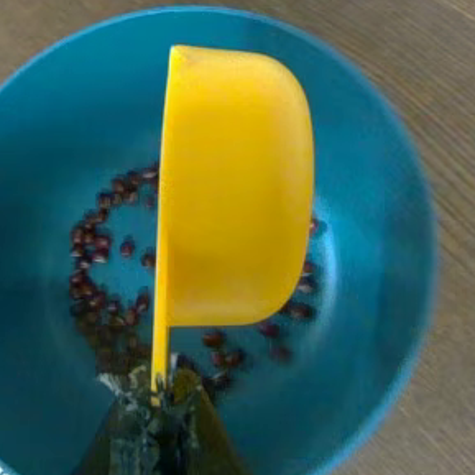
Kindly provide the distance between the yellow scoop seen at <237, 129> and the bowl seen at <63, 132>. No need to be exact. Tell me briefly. Best guess: 132 mm.
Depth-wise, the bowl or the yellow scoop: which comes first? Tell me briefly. The yellow scoop is closer to the camera.
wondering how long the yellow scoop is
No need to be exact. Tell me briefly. 59 mm.
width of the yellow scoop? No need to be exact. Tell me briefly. Approximately 32 mm.
